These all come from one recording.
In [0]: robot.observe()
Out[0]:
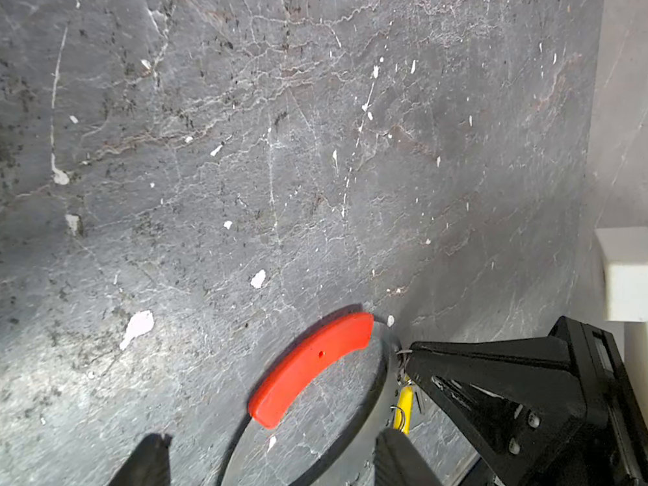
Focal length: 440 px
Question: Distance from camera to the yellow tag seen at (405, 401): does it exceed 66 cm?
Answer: nope

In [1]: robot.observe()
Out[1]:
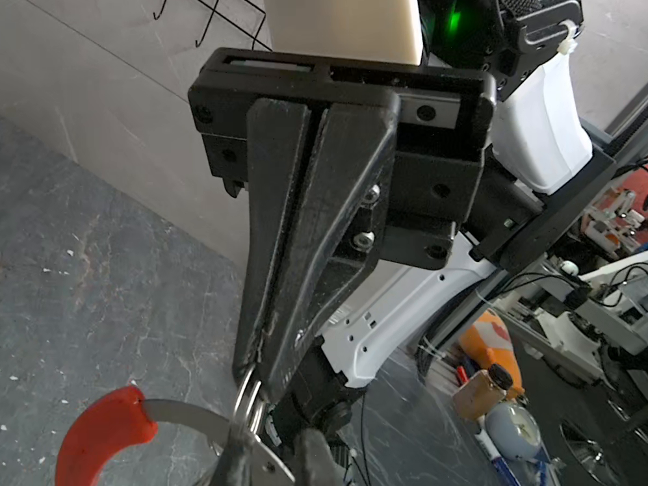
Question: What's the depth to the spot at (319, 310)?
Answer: roughly 13.9 cm

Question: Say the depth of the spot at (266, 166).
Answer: roughly 12.7 cm

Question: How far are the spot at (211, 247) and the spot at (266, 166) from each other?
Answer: roughly 67.5 cm

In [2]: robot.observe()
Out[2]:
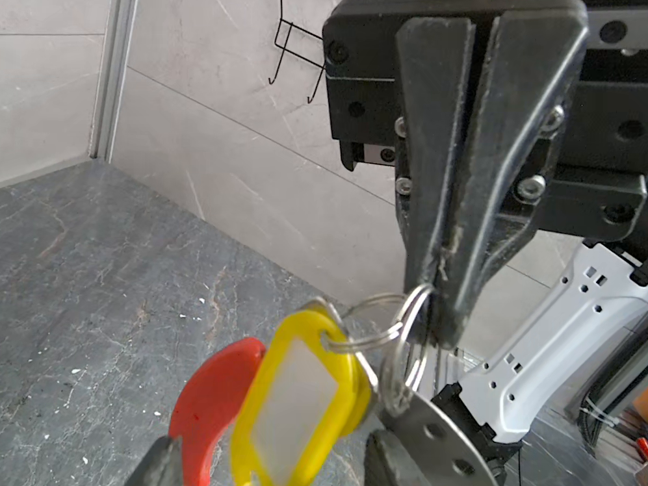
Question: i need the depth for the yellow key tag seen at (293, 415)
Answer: roughly 9.1 cm

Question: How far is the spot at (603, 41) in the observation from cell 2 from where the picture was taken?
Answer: roughly 12.8 cm

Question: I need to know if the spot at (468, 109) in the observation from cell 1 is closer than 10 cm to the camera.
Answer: nope

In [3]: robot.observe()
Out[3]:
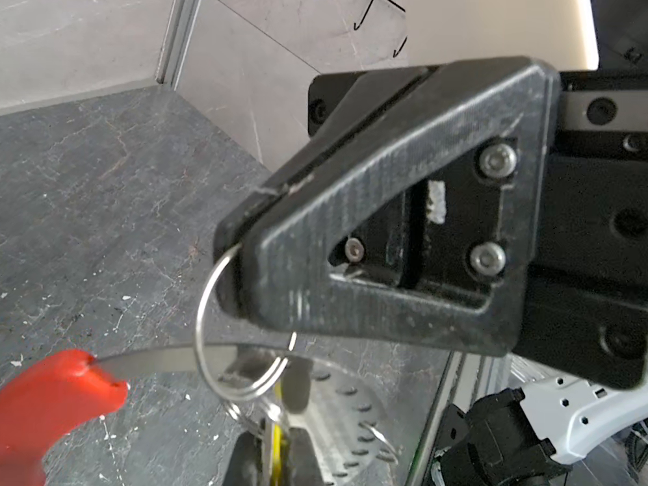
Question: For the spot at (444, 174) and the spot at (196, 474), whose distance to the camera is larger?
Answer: the spot at (196, 474)

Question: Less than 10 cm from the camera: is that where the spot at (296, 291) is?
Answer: yep

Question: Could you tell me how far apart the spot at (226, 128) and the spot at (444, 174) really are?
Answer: roughly 84.2 cm

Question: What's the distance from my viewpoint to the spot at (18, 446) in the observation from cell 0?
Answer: roughly 11.4 cm

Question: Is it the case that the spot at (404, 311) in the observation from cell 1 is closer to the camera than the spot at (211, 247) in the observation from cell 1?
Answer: yep

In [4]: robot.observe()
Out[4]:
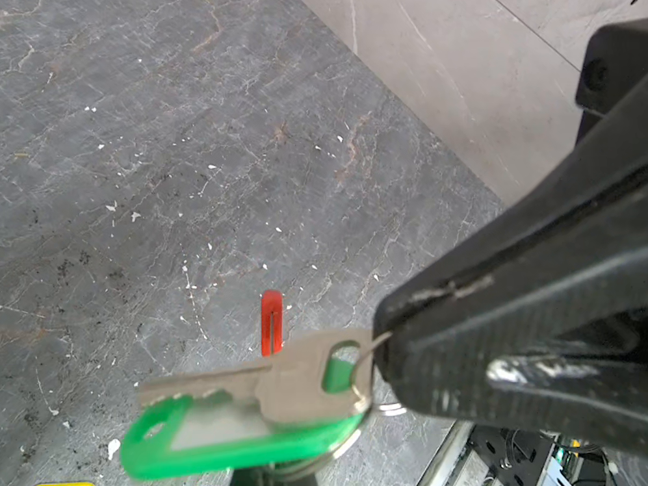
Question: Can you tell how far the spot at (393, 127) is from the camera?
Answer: roughly 69.8 cm

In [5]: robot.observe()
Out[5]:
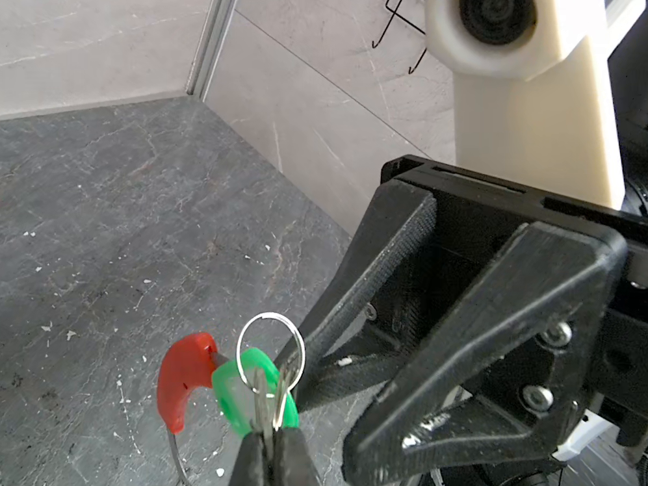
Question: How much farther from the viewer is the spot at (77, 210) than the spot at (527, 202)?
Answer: roughly 40.8 cm

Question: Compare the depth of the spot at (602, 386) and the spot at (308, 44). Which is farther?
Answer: the spot at (308, 44)

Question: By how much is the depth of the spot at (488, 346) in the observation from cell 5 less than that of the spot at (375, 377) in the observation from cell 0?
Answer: 14.6 cm

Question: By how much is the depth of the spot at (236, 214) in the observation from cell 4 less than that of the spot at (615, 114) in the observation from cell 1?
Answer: 20.5 cm

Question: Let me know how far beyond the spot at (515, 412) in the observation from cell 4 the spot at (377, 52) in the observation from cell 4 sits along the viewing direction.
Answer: roughly 72.3 cm

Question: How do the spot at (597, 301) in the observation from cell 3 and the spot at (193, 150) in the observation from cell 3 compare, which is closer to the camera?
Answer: the spot at (597, 301) in the observation from cell 3

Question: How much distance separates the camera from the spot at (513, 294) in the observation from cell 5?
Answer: roughly 11.7 cm

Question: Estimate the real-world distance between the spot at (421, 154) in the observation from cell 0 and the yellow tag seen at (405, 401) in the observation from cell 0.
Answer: roughly 14.3 cm

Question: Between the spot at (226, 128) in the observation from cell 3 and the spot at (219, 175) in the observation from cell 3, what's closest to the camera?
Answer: the spot at (219, 175) in the observation from cell 3

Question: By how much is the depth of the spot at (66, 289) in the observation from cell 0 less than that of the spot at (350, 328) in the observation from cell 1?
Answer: 37.5 cm

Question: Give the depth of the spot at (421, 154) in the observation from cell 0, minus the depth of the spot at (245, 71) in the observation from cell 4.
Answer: -34.8 cm

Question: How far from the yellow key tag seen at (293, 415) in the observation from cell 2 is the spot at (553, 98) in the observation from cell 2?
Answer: roughly 8.9 cm

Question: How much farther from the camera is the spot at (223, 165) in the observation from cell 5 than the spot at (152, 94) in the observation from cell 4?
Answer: 27.2 cm

